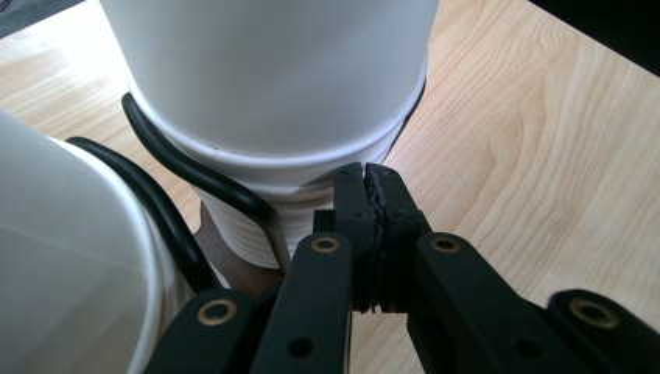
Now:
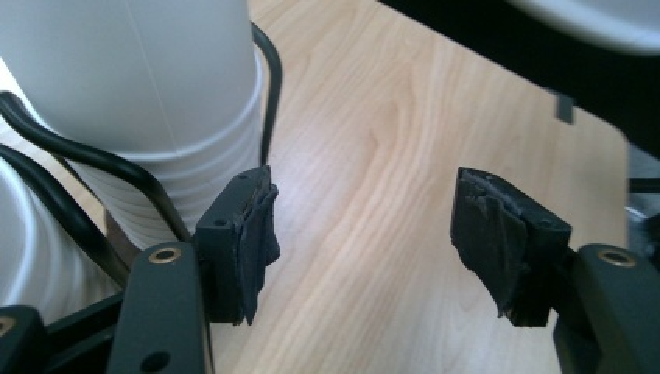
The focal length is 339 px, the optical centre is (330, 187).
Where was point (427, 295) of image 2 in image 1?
hidden
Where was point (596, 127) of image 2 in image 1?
out of view
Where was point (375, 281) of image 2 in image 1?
hidden
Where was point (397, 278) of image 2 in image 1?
hidden
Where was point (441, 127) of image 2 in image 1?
[575, 150]
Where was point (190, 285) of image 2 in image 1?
on the gripper
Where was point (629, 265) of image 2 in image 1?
on the gripper
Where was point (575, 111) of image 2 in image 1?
out of view
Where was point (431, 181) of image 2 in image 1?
[556, 215]
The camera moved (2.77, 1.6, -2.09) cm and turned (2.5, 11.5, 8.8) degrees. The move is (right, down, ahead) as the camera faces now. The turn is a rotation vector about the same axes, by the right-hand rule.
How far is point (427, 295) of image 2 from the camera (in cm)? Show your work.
In image 1: hidden, so can't triangulate
Estimated depth ~ 24.5 cm
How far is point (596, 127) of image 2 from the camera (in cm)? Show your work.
In image 1: out of view, so can't triangulate
Estimated depth ~ 39.0 cm
